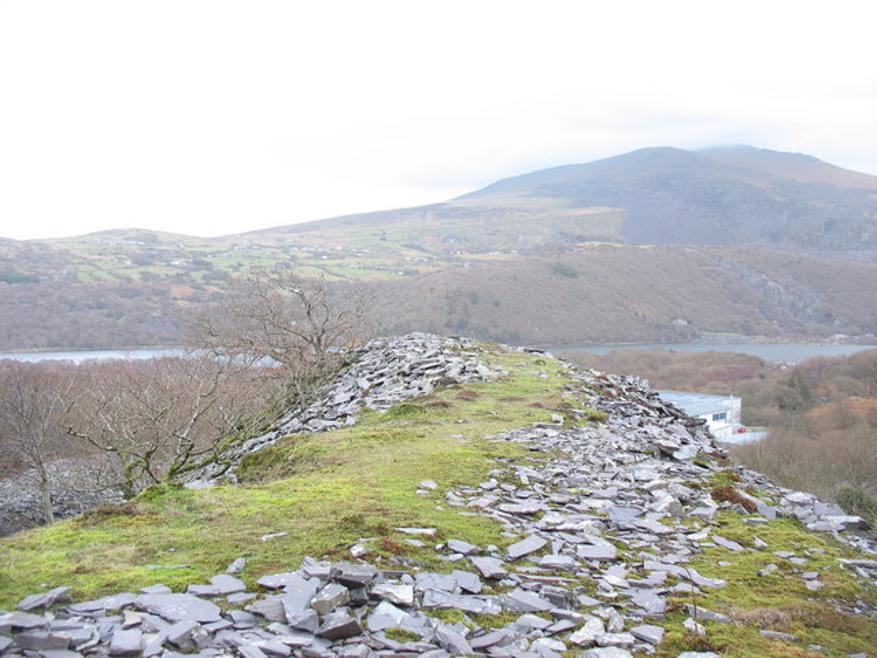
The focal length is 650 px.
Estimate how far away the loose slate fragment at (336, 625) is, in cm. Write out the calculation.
Edges: (315, 633), (362, 628)
Actual size ≈ 33.4 cm
Size in the image = √((362 − 315)² + (633 − 628)²) = 47 px
Depth = focal length × actual size ÷ size in the image = 650 × 33.4 ÷ 47 = 461.9 cm
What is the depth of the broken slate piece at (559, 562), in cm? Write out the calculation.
Edges: (538, 561), (575, 565)
Actual size ≈ 37.5 cm
Size in the image = √((575 − 538)² + (565 − 561)²) = 37 px
Depth = focal length × actual size ÷ size in the image = 650 × 37.5 ÷ 37 = 658.8 cm
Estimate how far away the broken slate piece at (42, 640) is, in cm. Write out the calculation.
Edges: (14, 640), (70, 640)
Actual size ≈ 36.0 cm
Size in the image = 70 − 14 = 56 px
Depth = focal length × actual size ÷ size in the image = 650 × 36.0 ÷ 56 = 417.9 cm
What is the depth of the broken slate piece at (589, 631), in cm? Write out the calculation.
Edges: (575, 644), (601, 619)
Actual size ≈ 27.9 cm
Size in the image = √((601 − 575)² + (644 − 619)²) = 36 px
Depth = focal length × actual size ÷ size in the image = 650 × 27.9 ÷ 36 = 503.8 cm
